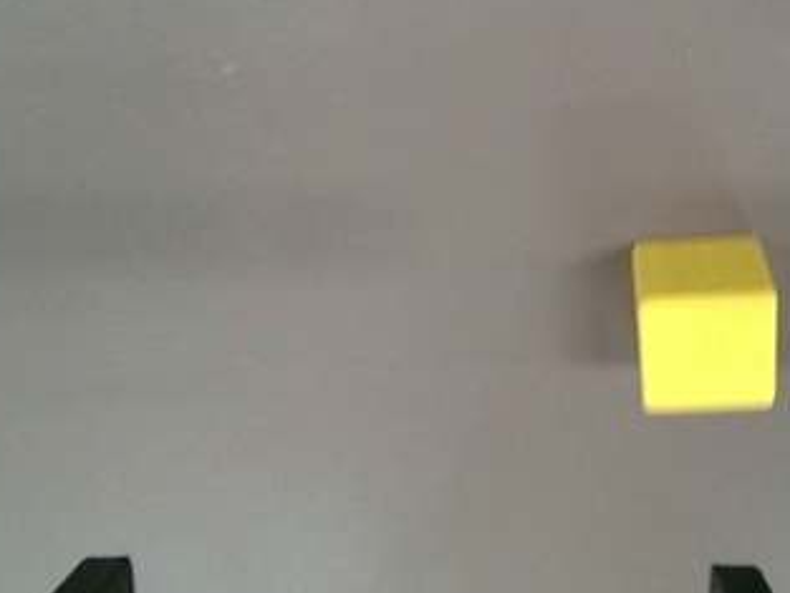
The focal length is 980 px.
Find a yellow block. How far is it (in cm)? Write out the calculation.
Pixel: (705, 291)
Edge pixels: (702, 237), (711, 408)
Apparent span = sqrt((711 - 702)^2 + (408 - 237)^2) = 171 px
True span ≈ 6.8 cm
Depth = focal length * true span / apparent span = 980 * 6.8 / 171 = 39.0 cm
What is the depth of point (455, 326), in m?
0.42
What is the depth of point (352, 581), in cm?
49.5
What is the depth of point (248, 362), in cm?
43.9
